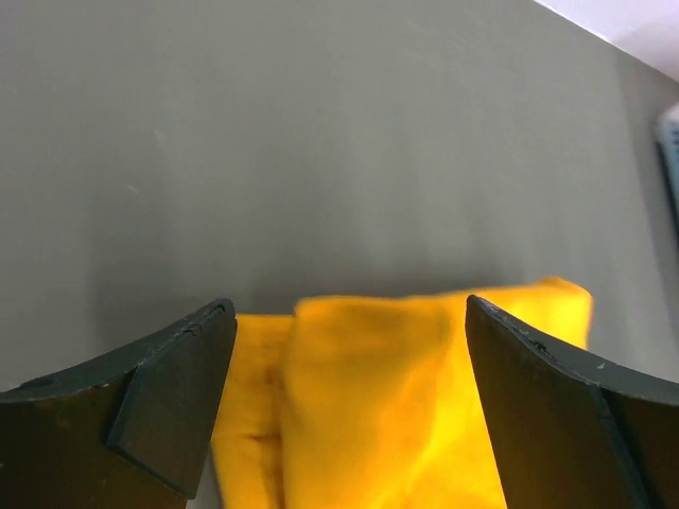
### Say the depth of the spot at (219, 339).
0.132 meters

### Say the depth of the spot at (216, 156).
0.173 meters

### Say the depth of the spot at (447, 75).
0.267 meters

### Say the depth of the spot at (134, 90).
0.159 meters

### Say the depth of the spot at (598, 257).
0.336 meters

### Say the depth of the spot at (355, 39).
0.228 meters

